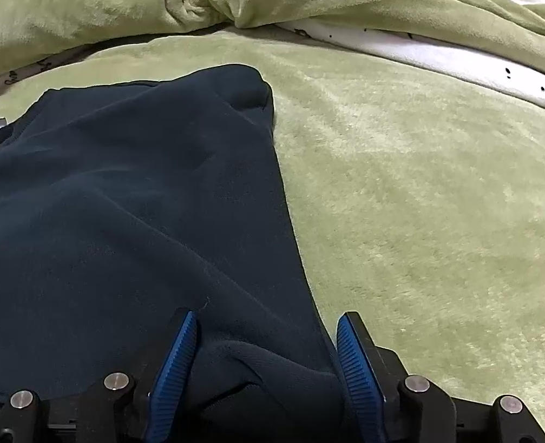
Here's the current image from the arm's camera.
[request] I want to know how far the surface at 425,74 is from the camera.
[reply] 0.305 m
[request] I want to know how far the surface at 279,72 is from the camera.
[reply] 0.290 m
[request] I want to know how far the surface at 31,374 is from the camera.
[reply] 0.093 m
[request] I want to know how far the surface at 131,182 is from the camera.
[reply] 0.164 m
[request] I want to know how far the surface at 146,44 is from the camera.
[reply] 0.362 m
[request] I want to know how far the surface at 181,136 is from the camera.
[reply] 0.180 m
